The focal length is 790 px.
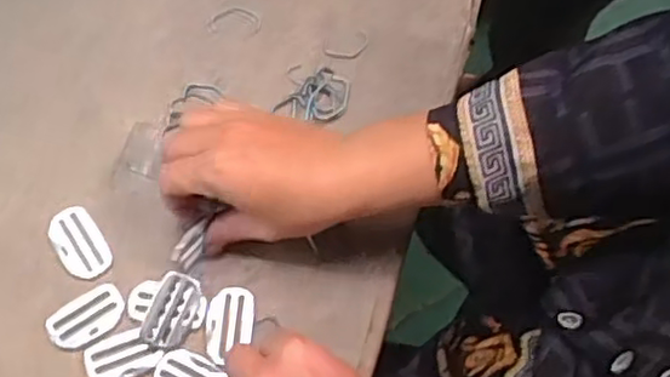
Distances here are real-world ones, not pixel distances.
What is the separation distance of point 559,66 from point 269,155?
0.543 ft

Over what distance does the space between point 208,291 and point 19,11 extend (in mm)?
234

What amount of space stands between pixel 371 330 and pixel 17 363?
212 mm

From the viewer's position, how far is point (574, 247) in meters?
0.590

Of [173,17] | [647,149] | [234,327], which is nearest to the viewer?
[647,149]

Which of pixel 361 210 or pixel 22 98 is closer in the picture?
pixel 361 210

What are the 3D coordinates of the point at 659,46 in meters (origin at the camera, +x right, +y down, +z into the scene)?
(0.166, -0.073, 0.408)

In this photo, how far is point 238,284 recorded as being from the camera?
48.6 cm

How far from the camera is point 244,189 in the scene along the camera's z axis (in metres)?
0.422

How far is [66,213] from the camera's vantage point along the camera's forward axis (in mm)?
493

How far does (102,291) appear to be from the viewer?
0.483m

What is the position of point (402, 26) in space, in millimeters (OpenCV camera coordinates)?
(47, -112, 546)

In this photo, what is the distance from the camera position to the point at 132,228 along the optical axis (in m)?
0.495

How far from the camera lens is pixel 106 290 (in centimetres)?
48.3

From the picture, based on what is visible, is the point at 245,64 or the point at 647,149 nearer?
the point at 647,149

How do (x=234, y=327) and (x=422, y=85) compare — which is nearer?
(x=234, y=327)

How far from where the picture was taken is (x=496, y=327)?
1.847ft

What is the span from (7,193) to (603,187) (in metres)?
0.355

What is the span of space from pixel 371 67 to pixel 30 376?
290 millimetres

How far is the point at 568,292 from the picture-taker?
47.8 cm

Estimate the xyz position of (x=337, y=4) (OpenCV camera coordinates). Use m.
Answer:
(0.002, -0.126, 0.543)

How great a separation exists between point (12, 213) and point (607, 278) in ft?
1.204

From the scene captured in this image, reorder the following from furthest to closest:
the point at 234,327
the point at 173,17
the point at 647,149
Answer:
the point at 173,17 > the point at 234,327 > the point at 647,149
